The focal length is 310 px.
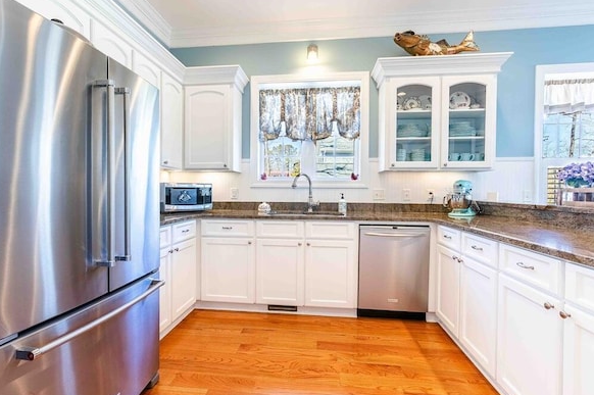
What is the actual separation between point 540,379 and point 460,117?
222 cm

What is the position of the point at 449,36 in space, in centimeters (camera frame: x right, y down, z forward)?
(153, -162, 310)

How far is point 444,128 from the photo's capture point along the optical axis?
284 centimetres

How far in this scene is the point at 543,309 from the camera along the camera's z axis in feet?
4.33

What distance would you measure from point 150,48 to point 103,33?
0.52m

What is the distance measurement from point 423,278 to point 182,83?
288cm

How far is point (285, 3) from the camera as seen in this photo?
2786mm

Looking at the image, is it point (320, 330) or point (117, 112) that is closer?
point (117, 112)

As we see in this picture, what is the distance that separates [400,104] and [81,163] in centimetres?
266

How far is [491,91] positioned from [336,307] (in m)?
2.37

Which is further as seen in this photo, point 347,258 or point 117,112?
point 347,258

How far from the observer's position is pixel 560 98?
305 cm

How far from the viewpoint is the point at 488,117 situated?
279 centimetres

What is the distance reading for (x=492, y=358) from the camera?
1.71m

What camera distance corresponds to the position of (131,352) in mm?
1467

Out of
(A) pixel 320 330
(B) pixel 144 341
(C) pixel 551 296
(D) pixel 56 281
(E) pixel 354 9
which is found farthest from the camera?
(E) pixel 354 9

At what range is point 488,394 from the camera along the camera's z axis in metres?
1.70

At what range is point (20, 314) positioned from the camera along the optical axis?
3.08ft

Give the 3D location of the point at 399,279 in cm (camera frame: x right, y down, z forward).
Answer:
(86, 69, 261)

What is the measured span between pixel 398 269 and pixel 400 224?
387 mm

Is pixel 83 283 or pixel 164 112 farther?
pixel 164 112

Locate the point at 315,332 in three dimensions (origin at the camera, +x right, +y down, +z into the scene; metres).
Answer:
(0.14, 1.05, 2.39)

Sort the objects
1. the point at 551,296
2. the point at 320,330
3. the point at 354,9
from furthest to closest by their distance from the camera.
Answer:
the point at 354,9 → the point at 320,330 → the point at 551,296
